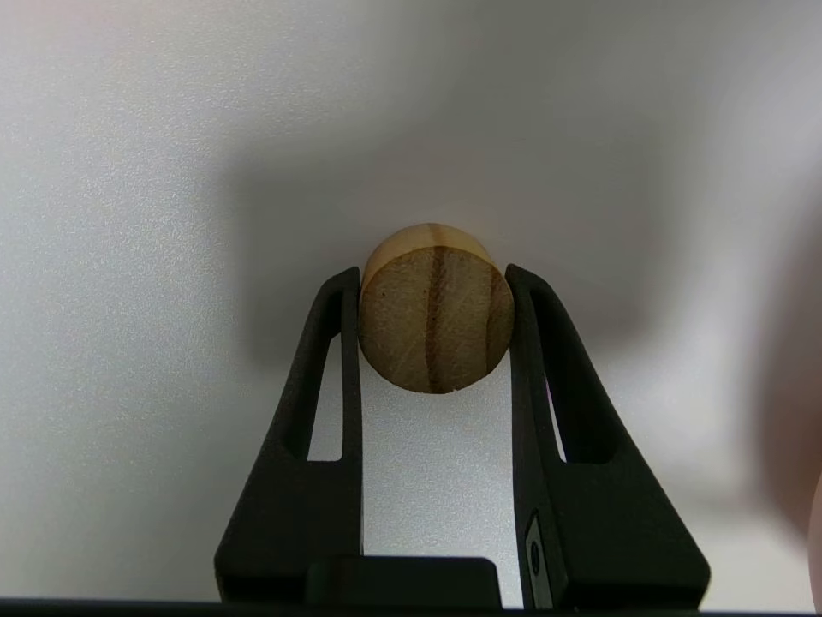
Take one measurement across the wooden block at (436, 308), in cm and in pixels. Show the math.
Physical span ≈ 2.9 cm
Endpoints: (359, 300), (513, 317)
Apparent span = sqrt((513 - 359)^2 + (317 - 300)^2) = 155 px
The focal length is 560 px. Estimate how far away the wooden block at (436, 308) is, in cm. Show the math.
Depth = focal length * physical span / apparent span = 560 * 2.9 / 155 = 10.5 cm
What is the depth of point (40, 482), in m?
0.145
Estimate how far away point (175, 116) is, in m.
0.117
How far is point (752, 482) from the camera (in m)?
0.153
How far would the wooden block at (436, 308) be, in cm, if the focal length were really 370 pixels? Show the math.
Depth = focal length * physical span / apparent span = 370 * 2.9 / 155 = 6.9 cm
